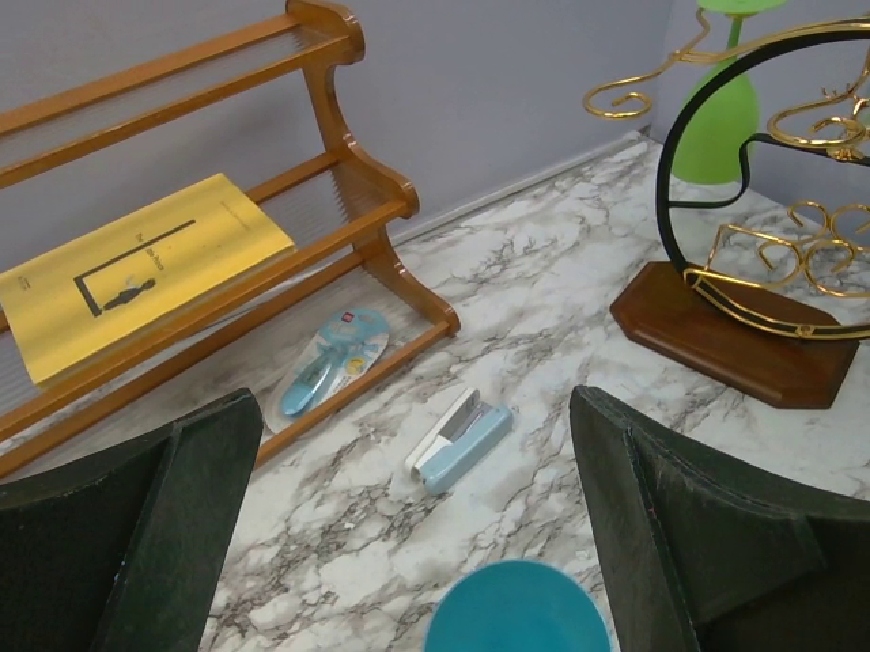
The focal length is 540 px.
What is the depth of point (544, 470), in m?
0.464
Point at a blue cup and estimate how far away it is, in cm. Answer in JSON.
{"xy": [514, 605], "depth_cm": 26.8}
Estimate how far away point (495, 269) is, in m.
0.646
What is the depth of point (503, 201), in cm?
74.0
